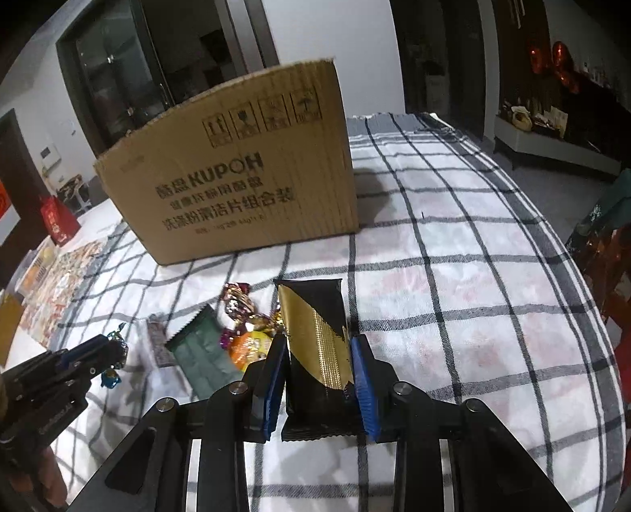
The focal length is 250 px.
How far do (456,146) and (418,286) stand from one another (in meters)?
0.295

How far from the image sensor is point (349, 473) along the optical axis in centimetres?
9.6

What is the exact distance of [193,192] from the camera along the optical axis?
0.188m

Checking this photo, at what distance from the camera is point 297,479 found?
97 mm

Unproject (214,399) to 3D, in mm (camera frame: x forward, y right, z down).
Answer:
(66, -33, 46)

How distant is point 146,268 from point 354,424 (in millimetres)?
306

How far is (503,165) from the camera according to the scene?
1569mm

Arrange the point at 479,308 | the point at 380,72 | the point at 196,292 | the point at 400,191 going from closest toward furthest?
the point at 479,308 < the point at 196,292 < the point at 400,191 < the point at 380,72

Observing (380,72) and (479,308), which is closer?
(479,308)

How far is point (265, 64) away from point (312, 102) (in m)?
1.255

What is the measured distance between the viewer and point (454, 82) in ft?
7.108

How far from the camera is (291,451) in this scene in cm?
11.0

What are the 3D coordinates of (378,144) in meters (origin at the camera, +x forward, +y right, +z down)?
(0.368, 0.100, -0.182)

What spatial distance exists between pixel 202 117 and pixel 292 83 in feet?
0.215

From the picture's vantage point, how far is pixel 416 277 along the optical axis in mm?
179

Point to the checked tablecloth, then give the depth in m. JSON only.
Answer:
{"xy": [458, 278], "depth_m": 0.168}

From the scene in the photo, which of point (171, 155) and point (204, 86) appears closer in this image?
point (171, 155)

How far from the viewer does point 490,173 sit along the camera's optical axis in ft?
0.844
